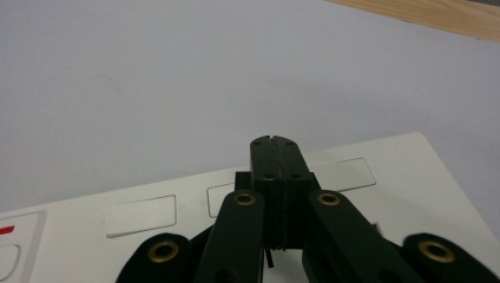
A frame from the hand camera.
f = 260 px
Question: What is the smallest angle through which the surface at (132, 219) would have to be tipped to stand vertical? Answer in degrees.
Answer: 89

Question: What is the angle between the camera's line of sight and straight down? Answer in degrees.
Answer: 34

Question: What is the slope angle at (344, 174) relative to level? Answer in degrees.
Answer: 1

